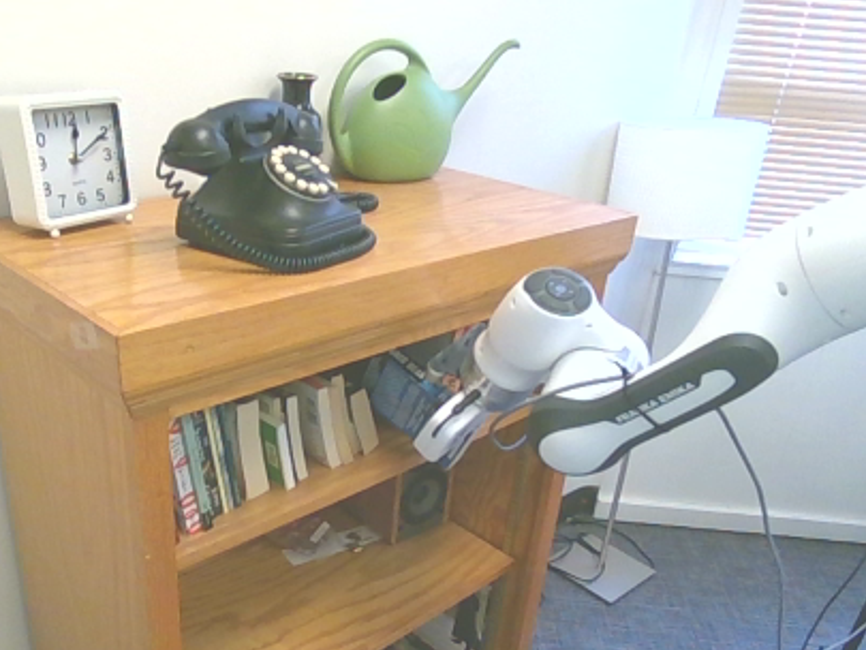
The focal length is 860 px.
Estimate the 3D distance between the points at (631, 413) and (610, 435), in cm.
3.5
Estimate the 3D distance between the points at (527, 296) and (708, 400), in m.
0.207
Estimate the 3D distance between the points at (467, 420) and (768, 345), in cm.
34.1
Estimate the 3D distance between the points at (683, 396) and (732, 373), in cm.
4.8
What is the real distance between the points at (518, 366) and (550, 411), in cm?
8.5
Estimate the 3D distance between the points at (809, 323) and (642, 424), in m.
0.163
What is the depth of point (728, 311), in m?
0.736
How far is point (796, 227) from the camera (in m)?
0.708
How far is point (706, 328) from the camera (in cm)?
74.8
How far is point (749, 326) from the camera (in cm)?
72.3
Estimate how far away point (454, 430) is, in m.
0.979
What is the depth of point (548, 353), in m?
0.897
